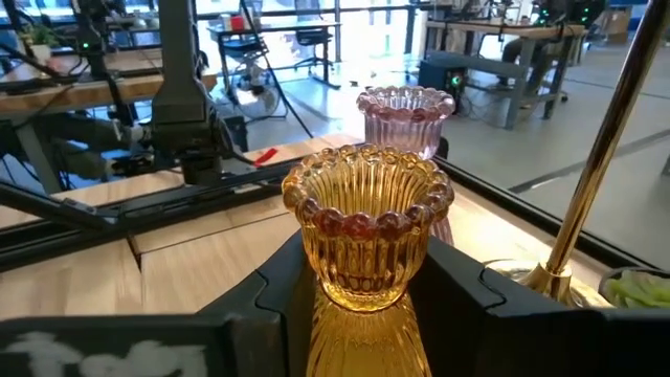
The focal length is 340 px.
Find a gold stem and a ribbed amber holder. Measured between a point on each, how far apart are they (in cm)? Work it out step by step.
Gold stem: at (603, 155), depth ≈ 11.0 cm
Ribbed amber holder: at (369, 195), depth ≈ 9.8 cm
Gap across the image ≈ 7.9 cm
Depth gap = 11.0 - 9.8 = 1.2 cm
Straight-line distance = sqrt(gap across the image^2 + depth gap^2) = sqrt(7.9^2 + 1.2^2) = 8.0 cm
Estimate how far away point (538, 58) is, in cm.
298.7
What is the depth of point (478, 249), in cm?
41.2
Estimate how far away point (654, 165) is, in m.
2.361
